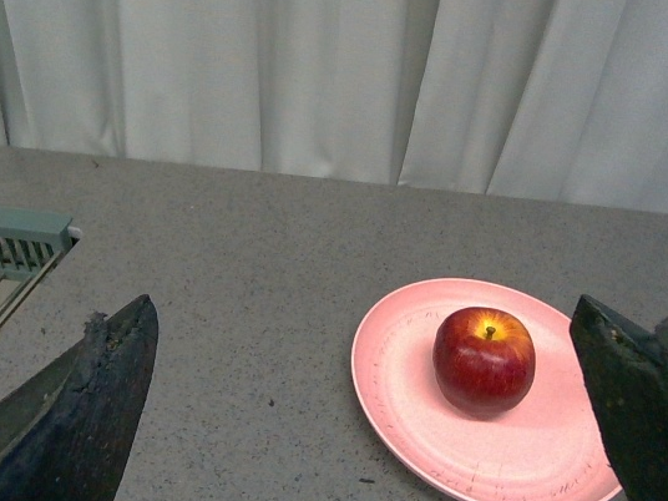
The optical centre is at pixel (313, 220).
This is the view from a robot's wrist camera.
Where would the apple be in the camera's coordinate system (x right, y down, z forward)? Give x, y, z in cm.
12.6, 9.8, 36.6
